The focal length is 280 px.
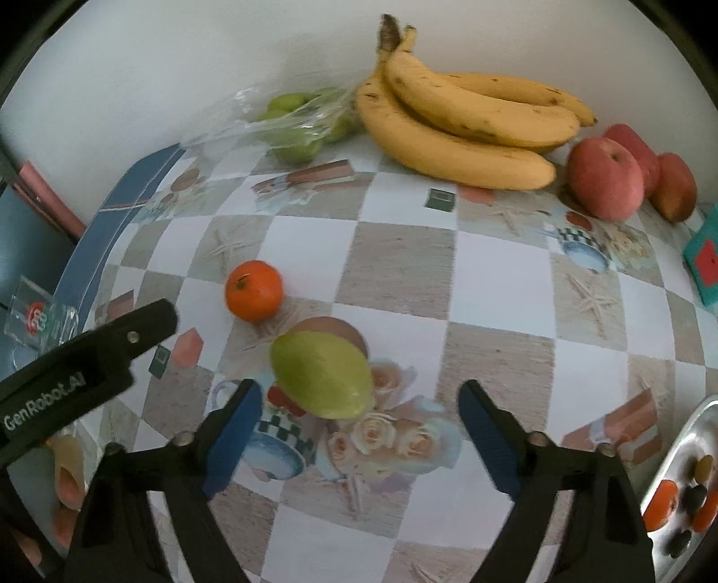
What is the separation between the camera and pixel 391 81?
0.157 meters

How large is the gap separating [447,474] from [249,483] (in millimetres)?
111

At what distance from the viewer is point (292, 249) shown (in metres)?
0.186

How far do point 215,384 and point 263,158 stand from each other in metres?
0.230

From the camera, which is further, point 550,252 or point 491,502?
point 550,252

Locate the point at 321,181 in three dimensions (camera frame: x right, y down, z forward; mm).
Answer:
(-31, -107, 213)

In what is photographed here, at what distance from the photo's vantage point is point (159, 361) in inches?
6.81

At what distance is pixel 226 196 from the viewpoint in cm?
23.1

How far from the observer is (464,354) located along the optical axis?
0.455 feet

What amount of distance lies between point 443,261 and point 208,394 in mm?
172

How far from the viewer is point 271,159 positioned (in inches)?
9.79

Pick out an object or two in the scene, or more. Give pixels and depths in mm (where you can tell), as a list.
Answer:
- tangerine (253, 290): 147 mm
- teal box (705, 260)
- green pear (321, 374): 115 mm
- metal tray (691, 422)

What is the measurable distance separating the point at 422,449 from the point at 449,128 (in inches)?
8.24

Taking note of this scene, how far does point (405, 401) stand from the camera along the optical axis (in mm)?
136

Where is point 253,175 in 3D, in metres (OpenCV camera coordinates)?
(-0.105, -0.135, 0.241)

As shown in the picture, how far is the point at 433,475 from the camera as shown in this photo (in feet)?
0.386

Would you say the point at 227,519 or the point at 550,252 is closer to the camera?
the point at 227,519

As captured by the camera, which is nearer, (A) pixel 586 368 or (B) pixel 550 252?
(A) pixel 586 368
